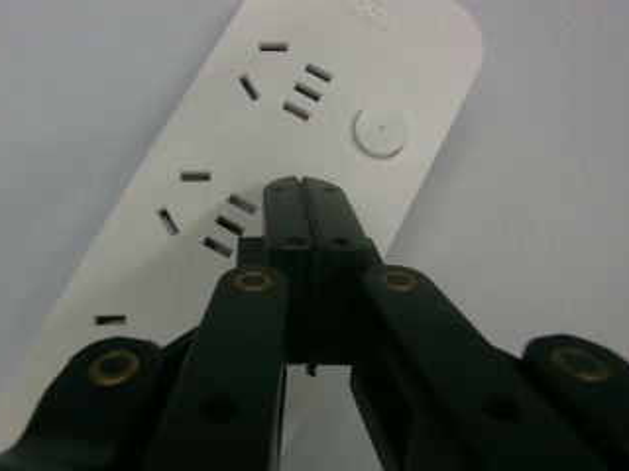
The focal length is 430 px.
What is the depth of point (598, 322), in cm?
14.1
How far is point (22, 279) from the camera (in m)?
0.14
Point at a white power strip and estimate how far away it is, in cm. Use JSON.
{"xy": [325, 95], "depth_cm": 11.7}
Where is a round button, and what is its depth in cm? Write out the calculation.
Location: (380, 128)
Edges: (361, 111), (397, 147)
Apparent span = √((397 − 361)² + (147 − 111)²) = 51 px
True span ≈ 1.4 cm
Distance from the camera = focal length × true span ÷ apparent span = 430 × 1.4 ÷ 51 = 11.8 cm
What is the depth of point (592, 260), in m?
0.14
